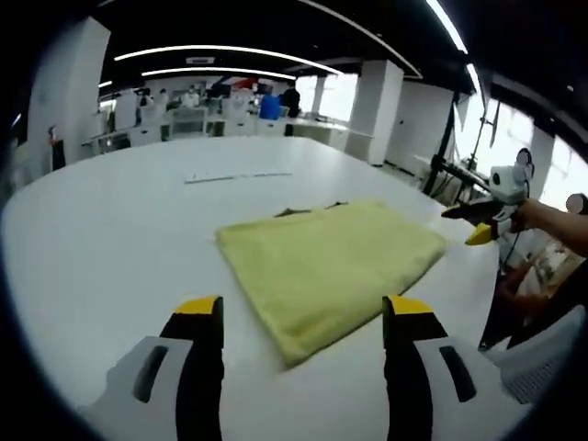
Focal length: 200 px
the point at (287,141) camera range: 97.0 centimeters
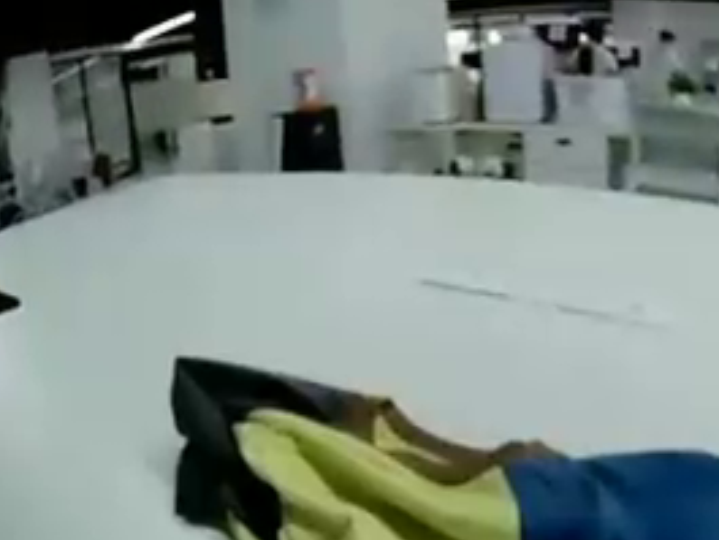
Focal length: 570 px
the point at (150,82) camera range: 498.0 centimeters
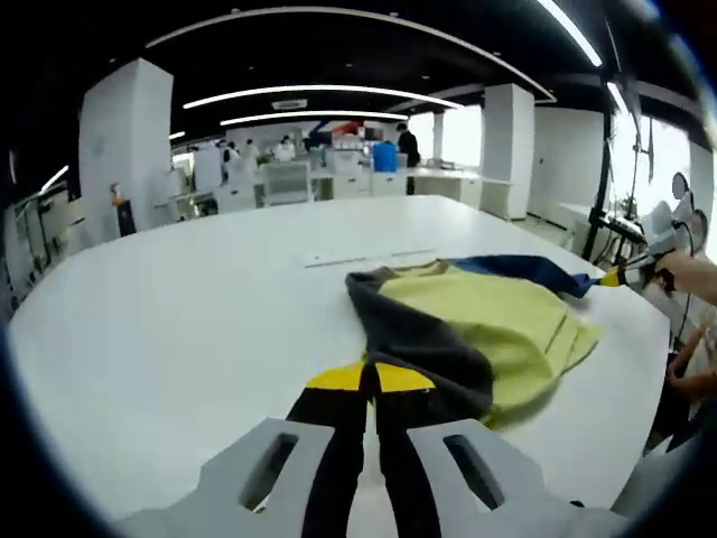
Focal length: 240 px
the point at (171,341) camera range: 25.6 centimeters
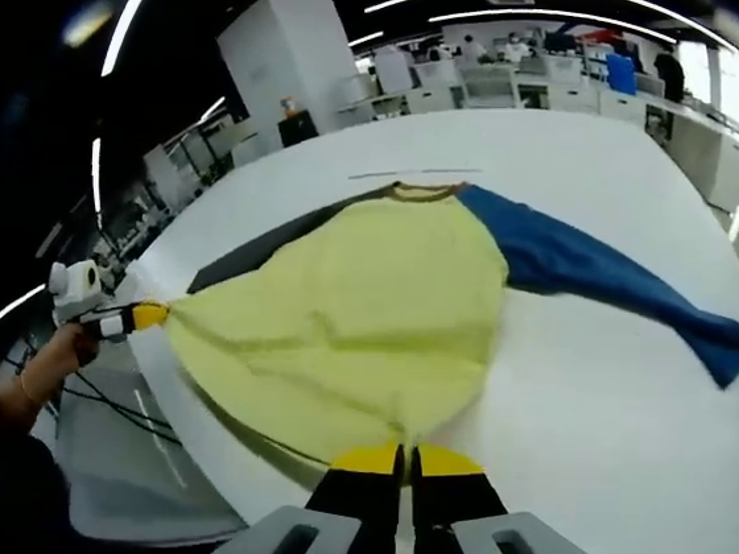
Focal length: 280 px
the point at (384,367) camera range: 20.9 centimeters
